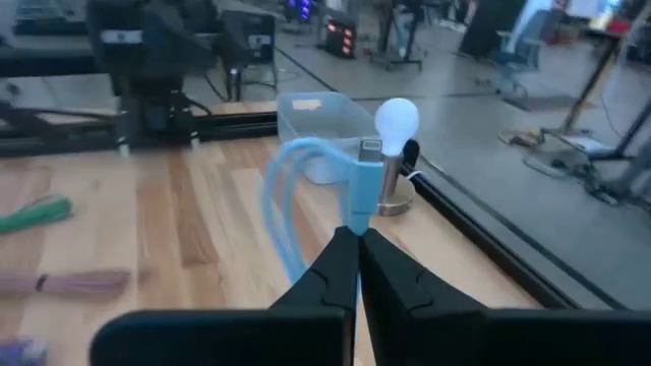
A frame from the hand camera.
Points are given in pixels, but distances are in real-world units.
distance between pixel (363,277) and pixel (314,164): 42.4 cm
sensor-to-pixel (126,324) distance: 3.5 cm
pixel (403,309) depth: 6.1 cm
